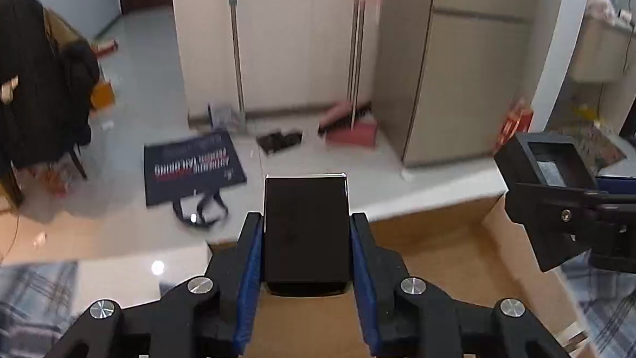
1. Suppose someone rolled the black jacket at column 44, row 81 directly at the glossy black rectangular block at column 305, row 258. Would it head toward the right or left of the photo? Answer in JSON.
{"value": "right"}
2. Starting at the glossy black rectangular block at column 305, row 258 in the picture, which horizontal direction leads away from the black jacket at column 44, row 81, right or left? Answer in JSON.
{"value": "right"}
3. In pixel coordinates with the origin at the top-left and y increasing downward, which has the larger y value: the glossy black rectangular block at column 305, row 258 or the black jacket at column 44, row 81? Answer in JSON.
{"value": "the glossy black rectangular block"}
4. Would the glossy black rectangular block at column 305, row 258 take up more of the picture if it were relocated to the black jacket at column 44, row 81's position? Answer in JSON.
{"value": "no"}
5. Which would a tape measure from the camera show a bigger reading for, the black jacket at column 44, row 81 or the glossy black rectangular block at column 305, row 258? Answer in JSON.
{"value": "the black jacket"}
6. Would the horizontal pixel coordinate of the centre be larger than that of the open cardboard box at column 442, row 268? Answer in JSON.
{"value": "no"}
